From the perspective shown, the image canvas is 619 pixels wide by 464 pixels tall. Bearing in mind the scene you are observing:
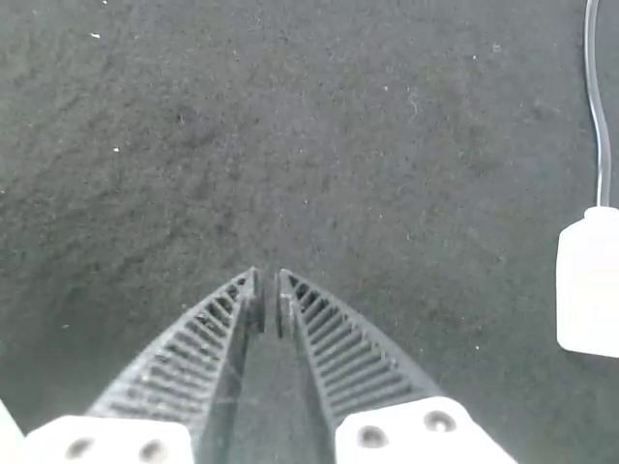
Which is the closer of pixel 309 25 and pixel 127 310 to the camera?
pixel 127 310

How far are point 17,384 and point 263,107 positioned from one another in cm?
14.5

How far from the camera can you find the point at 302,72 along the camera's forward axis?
0.203m

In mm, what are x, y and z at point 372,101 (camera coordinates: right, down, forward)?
(31, -55, 198)

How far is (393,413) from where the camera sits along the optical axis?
0.080m

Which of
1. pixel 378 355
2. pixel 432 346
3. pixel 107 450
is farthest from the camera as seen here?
pixel 432 346

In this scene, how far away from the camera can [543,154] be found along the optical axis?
0.621 ft

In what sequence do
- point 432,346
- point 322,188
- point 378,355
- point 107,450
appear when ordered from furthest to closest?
point 322,188, point 432,346, point 378,355, point 107,450

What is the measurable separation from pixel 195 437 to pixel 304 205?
0.116 metres

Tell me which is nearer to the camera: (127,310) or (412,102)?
(127,310)

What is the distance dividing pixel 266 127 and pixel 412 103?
0.066 m

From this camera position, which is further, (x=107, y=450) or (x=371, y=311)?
(x=371, y=311)

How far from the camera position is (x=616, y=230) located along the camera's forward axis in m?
0.169

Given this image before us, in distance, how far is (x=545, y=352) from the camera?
16.4 cm

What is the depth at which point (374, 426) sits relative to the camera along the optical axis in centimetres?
7.7

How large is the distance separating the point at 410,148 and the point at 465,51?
5.8 centimetres

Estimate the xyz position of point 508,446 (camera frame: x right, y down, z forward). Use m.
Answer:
(0.071, 0.077, 0.153)

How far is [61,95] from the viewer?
199 mm

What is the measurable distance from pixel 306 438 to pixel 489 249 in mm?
100

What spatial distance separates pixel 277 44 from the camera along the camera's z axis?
0.208 m

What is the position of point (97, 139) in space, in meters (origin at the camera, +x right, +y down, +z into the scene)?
(-0.090, -0.037, 0.191)

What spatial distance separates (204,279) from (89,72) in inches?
4.47

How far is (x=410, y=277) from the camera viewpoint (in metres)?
0.172
